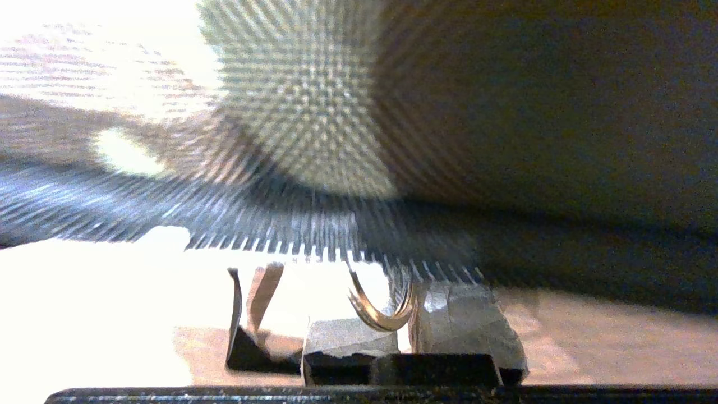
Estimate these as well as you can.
Q1. Can you estimate how far pixel (x=596, y=357) is from pixel (x=682, y=367) (millimetres)?
A1. 47 millimetres or so.

Q2. At what distance from the camera does pixel (x=622, y=354) appear (millimetres)?
A2. 217 millimetres, roughly.

Q3. what is distance of pixel (x=682, y=367) to the camera
(Unit: millimetres)
A3. Looks like 214 millimetres.

Q4. Work out how far pixel (x=660, y=354) is from the camera's viewpoint. (Unit: millimetres)
A4. 214 millimetres or so.

